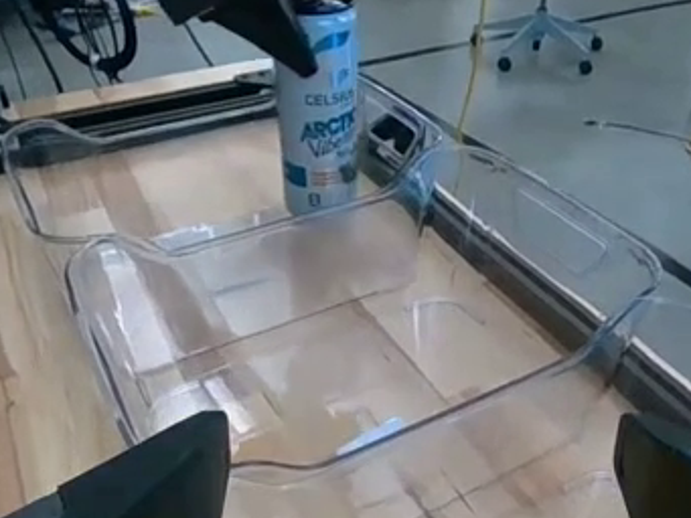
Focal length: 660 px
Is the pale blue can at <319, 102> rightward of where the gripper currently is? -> no
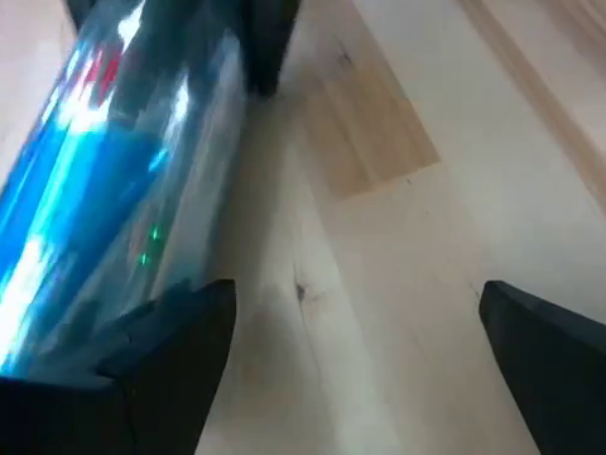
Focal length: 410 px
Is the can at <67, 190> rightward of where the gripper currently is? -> no
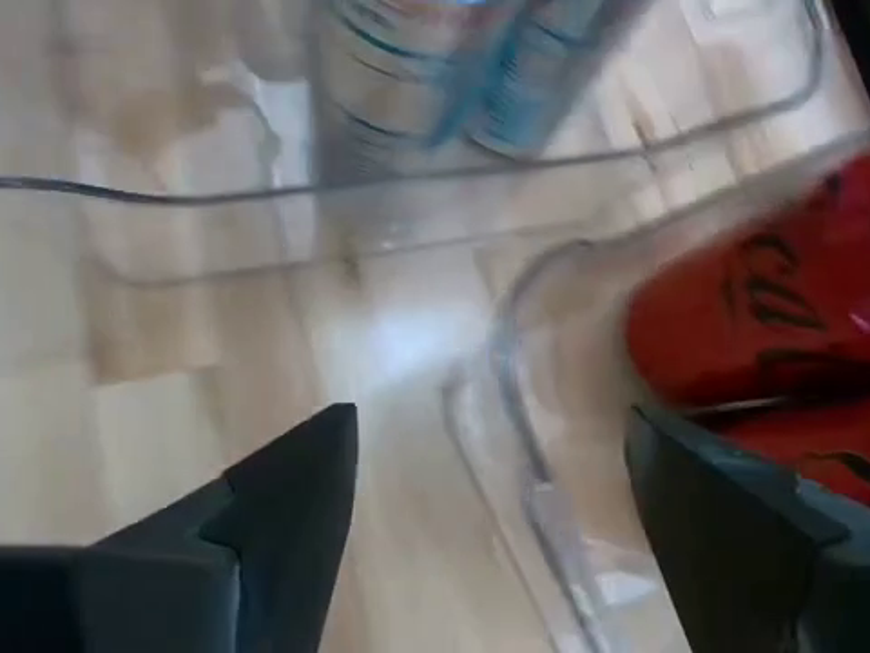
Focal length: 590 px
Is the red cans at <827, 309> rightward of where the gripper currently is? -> yes
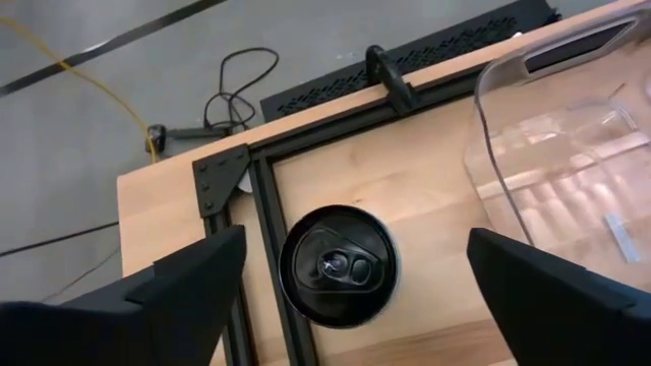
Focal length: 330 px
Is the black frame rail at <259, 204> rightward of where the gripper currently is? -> no
